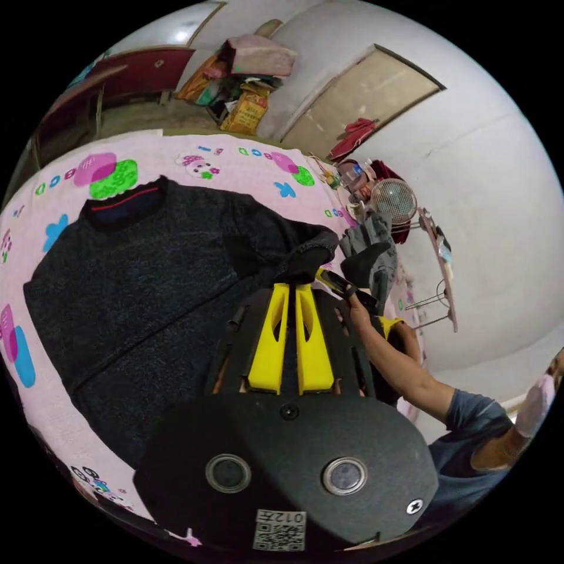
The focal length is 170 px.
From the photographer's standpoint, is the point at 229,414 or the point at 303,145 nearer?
the point at 229,414

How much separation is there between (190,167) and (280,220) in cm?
35.4

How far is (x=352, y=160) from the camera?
3.213 ft

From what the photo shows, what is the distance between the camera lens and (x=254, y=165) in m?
0.560

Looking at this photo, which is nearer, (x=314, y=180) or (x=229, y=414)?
(x=229, y=414)

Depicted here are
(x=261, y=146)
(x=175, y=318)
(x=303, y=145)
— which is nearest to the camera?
(x=175, y=318)

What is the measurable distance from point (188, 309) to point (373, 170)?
173.7cm

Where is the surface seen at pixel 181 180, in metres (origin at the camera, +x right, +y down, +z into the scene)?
(-0.304, -0.316, 0.373)

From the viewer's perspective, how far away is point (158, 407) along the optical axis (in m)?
0.213

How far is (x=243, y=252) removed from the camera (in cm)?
43.5

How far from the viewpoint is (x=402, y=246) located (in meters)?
1.405

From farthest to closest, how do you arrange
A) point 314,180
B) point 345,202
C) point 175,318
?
point 345,202 > point 314,180 > point 175,318

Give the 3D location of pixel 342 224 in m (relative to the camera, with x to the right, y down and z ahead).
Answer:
(0.314, -0.343, 0.841)

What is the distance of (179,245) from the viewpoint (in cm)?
33.2

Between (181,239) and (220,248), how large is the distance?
0.331 ft

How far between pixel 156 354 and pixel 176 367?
4.7 cm

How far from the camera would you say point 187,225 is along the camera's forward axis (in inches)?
13.90

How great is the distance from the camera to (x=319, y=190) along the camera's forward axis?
0.797 m

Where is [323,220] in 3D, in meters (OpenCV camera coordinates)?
(0.183, -0.320, 0.739)

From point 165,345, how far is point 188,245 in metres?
0.227

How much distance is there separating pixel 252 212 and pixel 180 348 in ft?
1.370

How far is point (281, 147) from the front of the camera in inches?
27.90

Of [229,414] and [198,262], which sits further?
[198,262]
